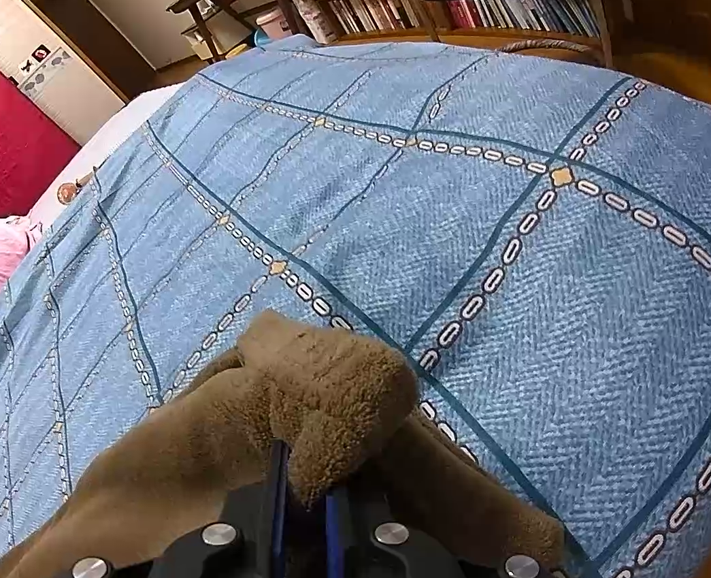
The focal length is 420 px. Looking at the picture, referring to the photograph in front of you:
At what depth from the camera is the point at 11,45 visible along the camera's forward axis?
2.18m

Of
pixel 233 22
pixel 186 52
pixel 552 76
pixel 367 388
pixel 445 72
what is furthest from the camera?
pixel 186 52

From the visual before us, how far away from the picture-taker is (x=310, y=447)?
0.10 metres

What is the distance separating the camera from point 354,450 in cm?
9.6

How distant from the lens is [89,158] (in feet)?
5.92

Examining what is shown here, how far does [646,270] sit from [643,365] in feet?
0.13

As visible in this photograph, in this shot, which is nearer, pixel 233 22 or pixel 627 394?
pixel 627 394

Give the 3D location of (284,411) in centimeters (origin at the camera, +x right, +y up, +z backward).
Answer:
(-2.0, -3.5, -11.4)

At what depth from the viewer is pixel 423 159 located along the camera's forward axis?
10.00 inches

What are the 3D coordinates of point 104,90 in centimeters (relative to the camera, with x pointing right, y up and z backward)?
(-216.5, 190.7, -301.1)

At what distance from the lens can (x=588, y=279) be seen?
0.16m

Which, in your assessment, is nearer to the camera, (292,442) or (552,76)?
(292,442)

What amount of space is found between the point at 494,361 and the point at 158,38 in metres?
5.53

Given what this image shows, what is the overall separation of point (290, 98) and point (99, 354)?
34.0 centimetres

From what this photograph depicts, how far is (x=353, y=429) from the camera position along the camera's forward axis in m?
0.10

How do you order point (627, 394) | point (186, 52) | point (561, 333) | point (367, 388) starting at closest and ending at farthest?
point (367, 388) < point (627, 394) < point (561, 333) < point (186, 52)

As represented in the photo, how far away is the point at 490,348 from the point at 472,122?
0.15 meters

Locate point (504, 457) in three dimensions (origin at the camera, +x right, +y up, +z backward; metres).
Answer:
(0.058, -0.061, -0.142)

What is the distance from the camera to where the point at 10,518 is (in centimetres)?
27.3

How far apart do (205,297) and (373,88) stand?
9.35 inches

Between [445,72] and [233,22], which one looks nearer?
[445,72]

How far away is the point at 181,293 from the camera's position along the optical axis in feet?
1.06

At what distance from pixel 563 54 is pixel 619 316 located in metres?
1.62
